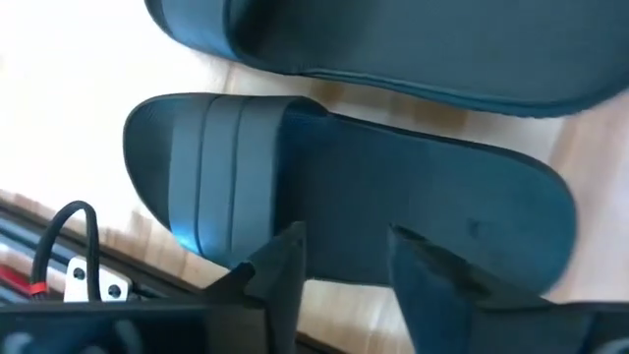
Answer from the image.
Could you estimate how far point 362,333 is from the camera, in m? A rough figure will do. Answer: Point 362,333 sits about 0.20 meters away.
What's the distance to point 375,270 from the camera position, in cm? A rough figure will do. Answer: 18 centimeters or so.
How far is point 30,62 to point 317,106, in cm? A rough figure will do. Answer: It comes to 23 centimeters.
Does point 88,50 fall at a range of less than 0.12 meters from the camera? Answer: no
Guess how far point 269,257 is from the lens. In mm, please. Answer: 77 millimeters or so.
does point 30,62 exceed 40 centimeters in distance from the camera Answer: no
